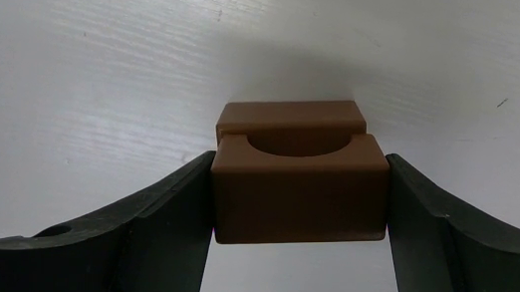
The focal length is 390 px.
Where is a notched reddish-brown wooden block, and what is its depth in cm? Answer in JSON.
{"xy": [302, 176], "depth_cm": 12.6}
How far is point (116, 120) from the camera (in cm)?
17.8
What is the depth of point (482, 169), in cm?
20.0
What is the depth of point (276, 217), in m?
0.13
